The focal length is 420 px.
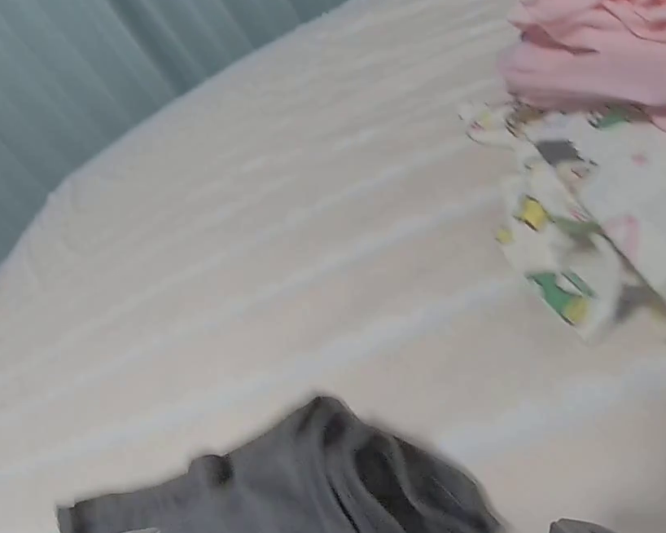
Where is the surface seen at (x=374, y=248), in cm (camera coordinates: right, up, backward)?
(2.9, 1.3, -29.1)

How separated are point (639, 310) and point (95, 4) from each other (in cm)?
165.6

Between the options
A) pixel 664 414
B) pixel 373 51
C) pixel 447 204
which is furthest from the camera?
pixel 373 51

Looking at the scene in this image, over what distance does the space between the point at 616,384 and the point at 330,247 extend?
0.21m

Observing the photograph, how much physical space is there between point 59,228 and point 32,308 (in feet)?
1.05

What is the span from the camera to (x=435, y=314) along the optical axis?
228 millimetres

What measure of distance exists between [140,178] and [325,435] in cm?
70.2

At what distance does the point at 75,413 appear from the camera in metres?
0.34

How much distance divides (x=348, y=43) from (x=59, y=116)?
4.368ft

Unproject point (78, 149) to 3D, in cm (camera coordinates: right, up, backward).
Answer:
(-101.6, 48.9, -154.6)

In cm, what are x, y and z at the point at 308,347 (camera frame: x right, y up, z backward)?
(-1.6, -5.0, -25.8)

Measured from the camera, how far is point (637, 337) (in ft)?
0.54

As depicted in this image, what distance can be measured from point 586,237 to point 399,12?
670mm

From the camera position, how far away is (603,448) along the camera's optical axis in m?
0.14

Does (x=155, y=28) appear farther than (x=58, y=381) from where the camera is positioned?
Yes

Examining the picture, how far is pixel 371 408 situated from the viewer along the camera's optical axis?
0.21 meters

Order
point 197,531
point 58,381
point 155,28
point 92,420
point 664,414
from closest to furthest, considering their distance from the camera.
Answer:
1. point 664,414
2. point 197,531
3. point 92,420
4. point 58,381
5. point 155,28

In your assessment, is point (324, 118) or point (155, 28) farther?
point (155, 28)

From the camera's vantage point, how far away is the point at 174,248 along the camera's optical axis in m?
0.46

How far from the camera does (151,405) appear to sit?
11.64 inches

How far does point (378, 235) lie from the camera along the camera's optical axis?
29.9 cm

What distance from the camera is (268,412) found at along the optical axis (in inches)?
9.38

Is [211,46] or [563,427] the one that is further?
[211,46]
